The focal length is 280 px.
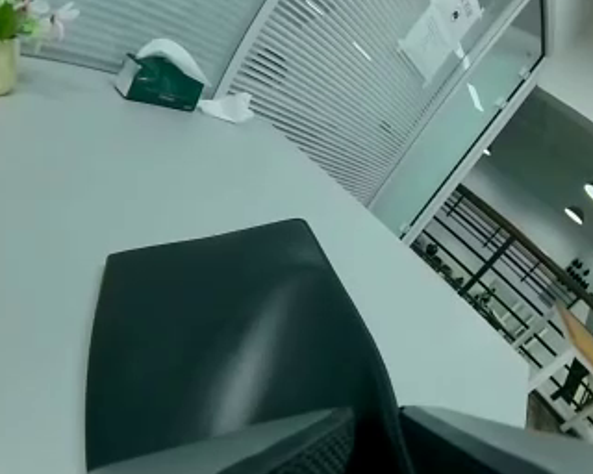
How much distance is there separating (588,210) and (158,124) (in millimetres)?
5475

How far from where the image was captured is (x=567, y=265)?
11.308ft

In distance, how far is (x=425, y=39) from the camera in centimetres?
93.5

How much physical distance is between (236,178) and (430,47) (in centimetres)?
110.1

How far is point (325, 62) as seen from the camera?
847mm

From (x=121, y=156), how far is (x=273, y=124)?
681mm

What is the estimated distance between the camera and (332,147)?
1.137 m

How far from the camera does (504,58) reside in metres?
1.287

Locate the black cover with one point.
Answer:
[221,332]

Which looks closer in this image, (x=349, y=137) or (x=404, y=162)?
(x=349, y=137)

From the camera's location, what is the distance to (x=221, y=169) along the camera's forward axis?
42.2 centimetres

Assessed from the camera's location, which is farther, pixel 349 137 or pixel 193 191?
pixel 349 137

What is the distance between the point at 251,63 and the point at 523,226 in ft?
16.964

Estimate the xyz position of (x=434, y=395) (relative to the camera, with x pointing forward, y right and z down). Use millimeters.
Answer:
(223, 128, 155)

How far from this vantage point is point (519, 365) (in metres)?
0.355

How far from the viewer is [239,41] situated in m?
0.690

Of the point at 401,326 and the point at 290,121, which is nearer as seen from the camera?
the point at 401,326

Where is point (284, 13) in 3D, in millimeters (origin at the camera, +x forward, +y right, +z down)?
(679, -61, -610)
